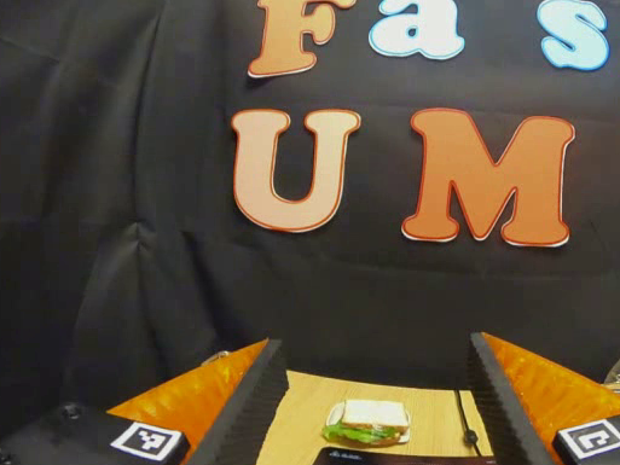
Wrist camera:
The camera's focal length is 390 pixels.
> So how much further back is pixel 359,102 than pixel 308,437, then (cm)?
21.3
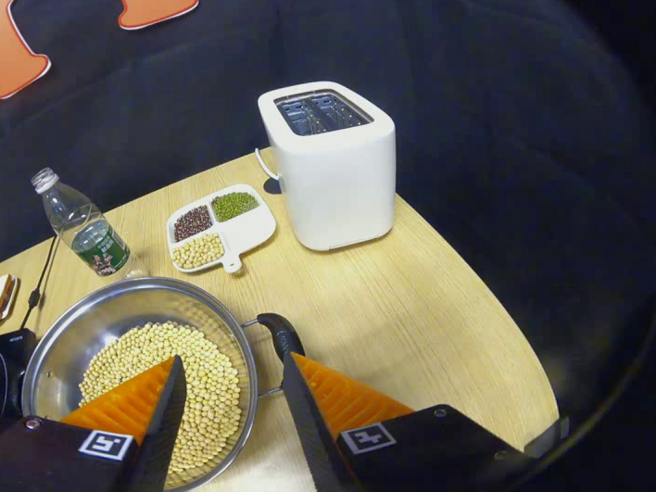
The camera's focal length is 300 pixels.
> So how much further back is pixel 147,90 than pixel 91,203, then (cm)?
17.1
